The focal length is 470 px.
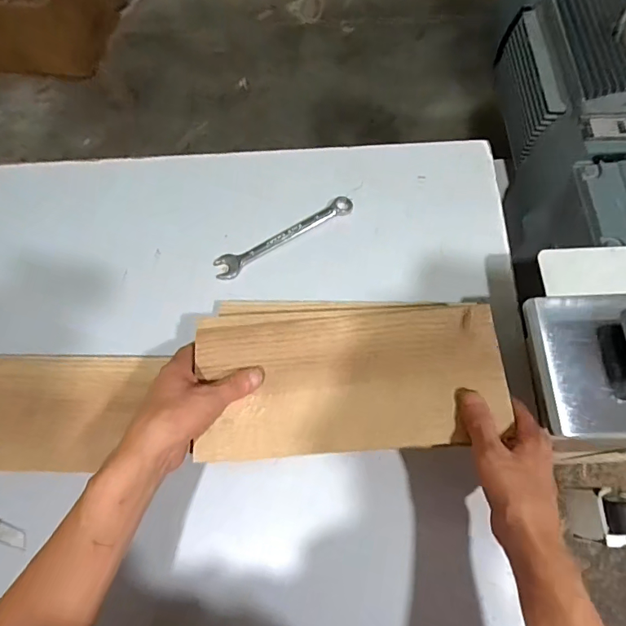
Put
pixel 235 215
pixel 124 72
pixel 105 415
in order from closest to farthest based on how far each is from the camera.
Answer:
pixel 105 415
pixel 235 215
pixel 124 72

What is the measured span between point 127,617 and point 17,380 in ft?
0.942

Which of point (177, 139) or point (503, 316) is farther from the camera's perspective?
point (177, 139)

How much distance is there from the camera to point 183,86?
1.849 metres

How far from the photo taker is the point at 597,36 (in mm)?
685

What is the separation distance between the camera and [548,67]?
2.257 ft

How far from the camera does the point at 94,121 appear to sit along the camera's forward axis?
178.8 centimetres

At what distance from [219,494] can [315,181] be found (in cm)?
41.1

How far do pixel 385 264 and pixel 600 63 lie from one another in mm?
442

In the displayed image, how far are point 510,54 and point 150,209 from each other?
63.8 cm

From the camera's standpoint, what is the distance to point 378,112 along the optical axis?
1.869 metres

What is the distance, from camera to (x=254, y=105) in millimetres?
1779

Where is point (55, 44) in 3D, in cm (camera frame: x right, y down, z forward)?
(-94.7, -98.6, 170.7)

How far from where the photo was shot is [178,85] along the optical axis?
1.847m

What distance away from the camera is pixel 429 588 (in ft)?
1.515

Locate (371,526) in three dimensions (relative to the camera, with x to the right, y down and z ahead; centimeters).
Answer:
(6.1, 22.3, 48.6)

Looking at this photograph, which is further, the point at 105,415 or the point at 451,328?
the point at 105,415

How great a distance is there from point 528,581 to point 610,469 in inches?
48.02

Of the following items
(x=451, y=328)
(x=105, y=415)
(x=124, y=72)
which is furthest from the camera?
(x=124, y=72)

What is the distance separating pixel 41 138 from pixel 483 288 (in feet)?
5.895

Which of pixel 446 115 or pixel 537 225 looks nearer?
pixel 537 225

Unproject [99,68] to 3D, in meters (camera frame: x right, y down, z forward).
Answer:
(-0.842, -0.965, 1.838)

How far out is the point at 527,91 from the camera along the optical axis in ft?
2.404
